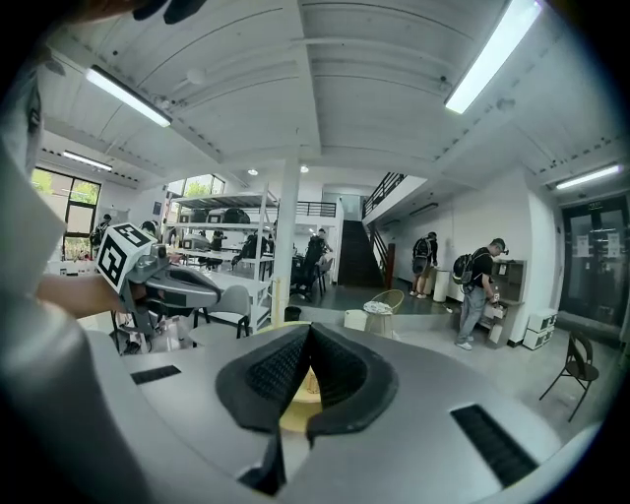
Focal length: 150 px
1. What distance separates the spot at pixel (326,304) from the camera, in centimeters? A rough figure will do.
247
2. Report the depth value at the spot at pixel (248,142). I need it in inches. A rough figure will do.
81
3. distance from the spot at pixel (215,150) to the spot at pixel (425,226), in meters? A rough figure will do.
5.58
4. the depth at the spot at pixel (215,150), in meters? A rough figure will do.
2.10
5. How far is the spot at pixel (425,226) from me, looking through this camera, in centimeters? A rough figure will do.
385
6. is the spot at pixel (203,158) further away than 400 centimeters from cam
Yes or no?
no
